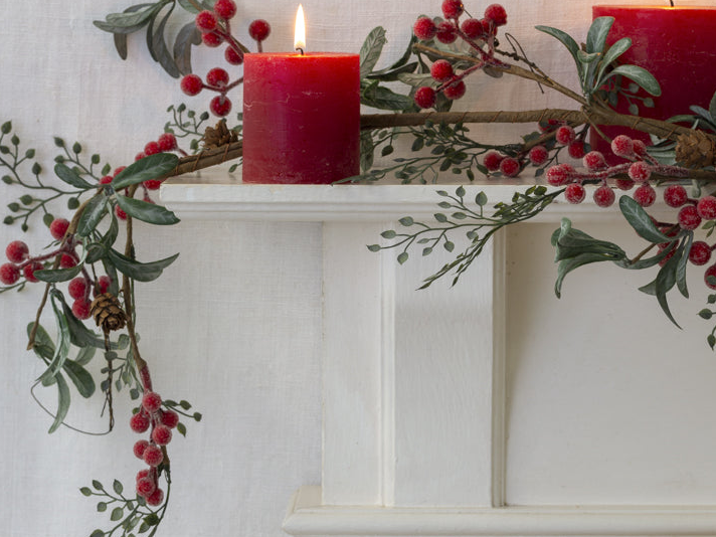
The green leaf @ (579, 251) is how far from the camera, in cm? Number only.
87

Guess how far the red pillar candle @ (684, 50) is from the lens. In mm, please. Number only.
939

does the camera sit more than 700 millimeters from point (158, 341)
Yes.

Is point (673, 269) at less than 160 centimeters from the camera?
Yes.

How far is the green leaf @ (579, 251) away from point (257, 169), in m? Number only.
0.20

